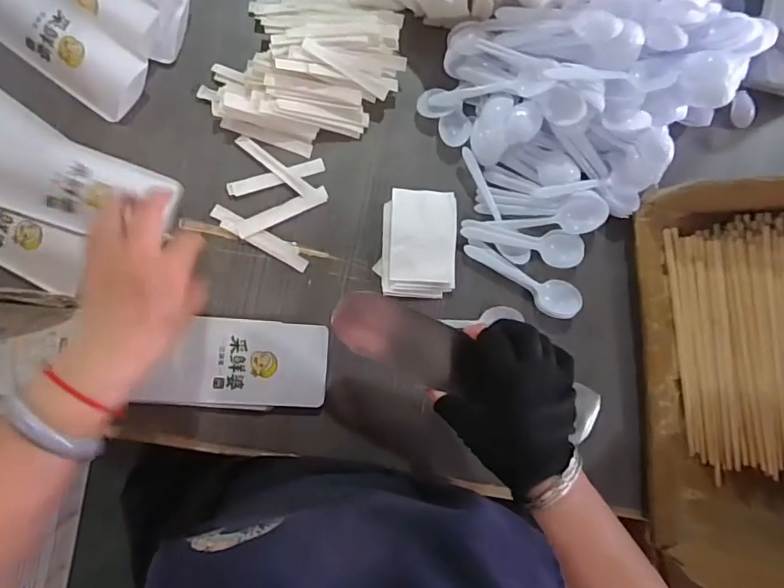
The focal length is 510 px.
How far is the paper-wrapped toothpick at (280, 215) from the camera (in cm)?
51.3
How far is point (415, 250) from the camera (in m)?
0.511
